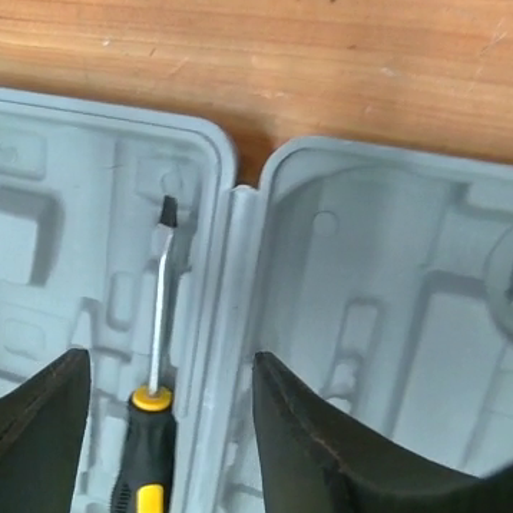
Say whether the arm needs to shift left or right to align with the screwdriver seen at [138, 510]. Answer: My answer: left.
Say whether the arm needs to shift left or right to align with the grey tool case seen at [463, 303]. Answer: My answer: right.
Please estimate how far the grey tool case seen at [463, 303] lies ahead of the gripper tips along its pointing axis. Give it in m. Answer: I'd say 0.027 meters.
